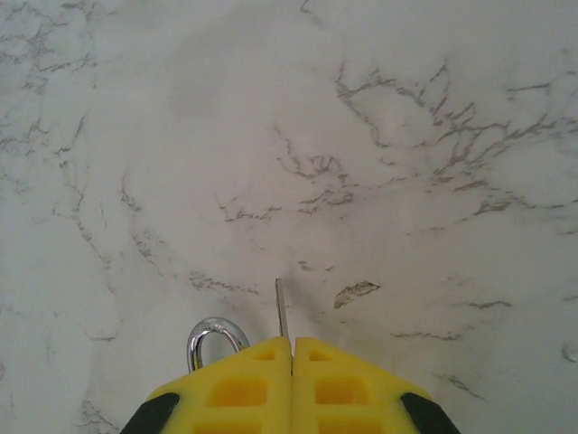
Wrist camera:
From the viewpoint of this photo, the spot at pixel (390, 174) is 0.095 m away.
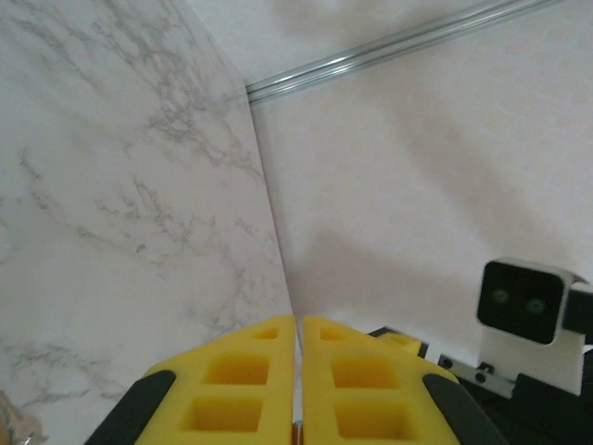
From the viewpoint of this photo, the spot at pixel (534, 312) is 0.199 m away.
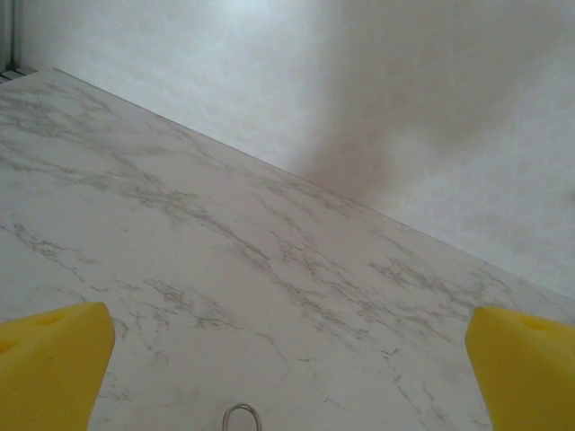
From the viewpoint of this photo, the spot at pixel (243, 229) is 0.447 m away.
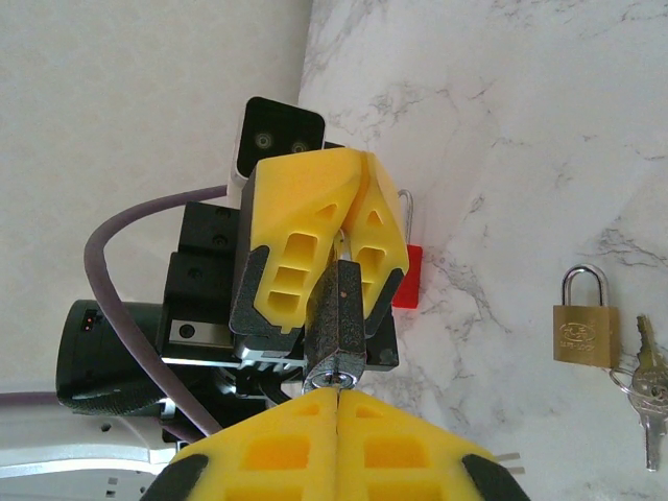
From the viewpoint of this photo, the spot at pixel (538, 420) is 0.192 m away.
